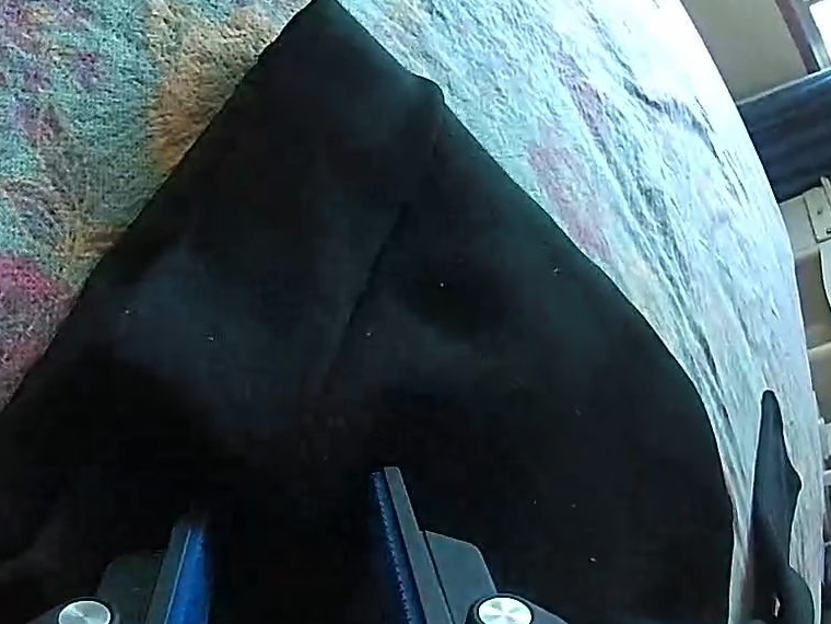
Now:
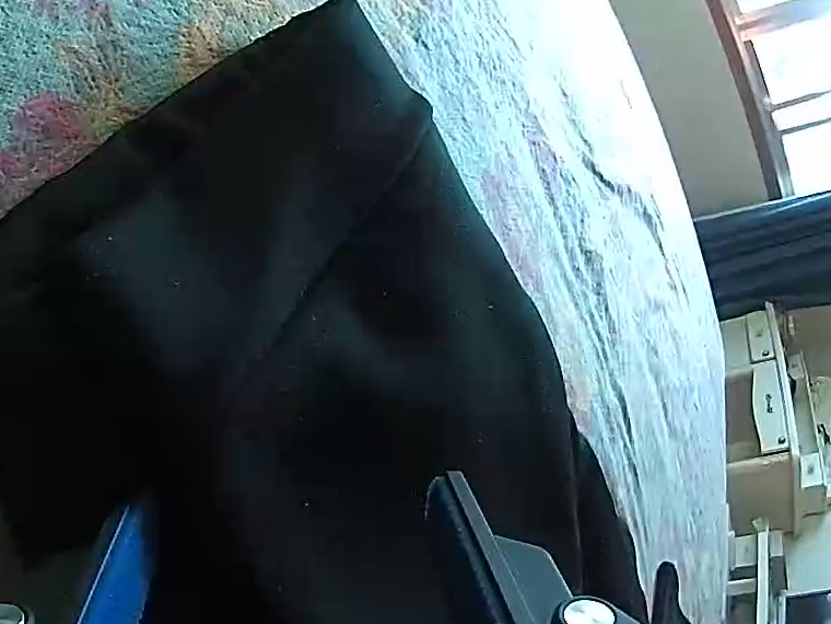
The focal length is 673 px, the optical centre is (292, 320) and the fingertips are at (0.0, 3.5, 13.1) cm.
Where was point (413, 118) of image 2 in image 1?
[427, 108]
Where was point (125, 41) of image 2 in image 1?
[82, 144]
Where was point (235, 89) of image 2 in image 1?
[226, 149]
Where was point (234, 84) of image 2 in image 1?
[223, 145]
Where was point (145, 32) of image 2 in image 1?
[106, 122]
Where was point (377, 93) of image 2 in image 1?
[384, 91]
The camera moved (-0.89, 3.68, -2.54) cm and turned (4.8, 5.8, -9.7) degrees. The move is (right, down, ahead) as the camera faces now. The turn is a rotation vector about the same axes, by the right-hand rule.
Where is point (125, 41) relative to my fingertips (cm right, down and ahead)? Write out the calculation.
Same point in image 1: (82, 144)
Lens distortion: too large to triangulate
Depth by eye ≈ 15.6 cm
Right of the camera ≈ -4.2 cm
Down from the camera ≈ -7.1 cm
Offset = (right, down, depth) − fingertips = (-4.2, -7.1, 15.6) − (0.0, 3.5, 13.1) = (-4.2, -10.6, 2.5) cm
Is that point where the fingertips would close? no
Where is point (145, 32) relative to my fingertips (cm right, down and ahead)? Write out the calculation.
Same point in image 1: (106, 122)
Lens distortion: too large to triangulate
Depth by eye ≈ 16.3 cm
Right of the camera ≈ -3.9 cm
Down from the camera ≈ -7.6 cm
Offset = (right, down, depth) − fingertips = (-3.9, -7.6, 16.3) − (0.0, 3.5, 13.1) = (-3.9, -11.1, 3.2) cm
Is that point where the fingertips would close? no
